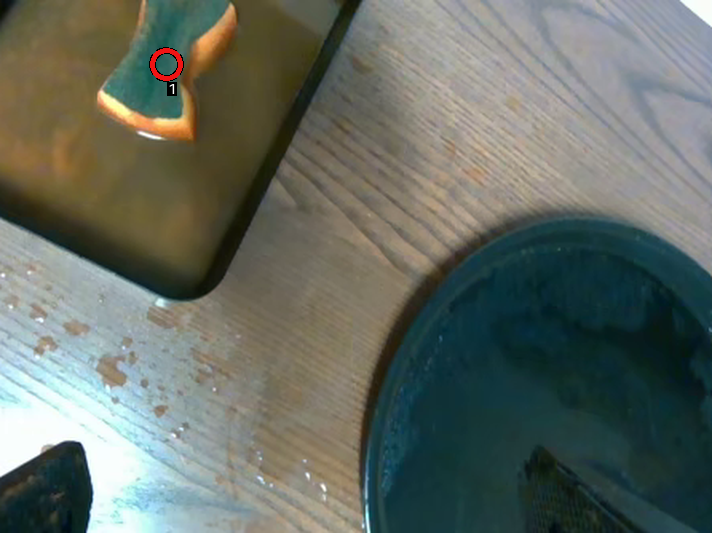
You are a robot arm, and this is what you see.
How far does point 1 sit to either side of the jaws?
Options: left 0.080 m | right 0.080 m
left 0.080 m
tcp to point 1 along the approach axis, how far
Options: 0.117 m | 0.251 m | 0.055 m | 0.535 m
0.251 m
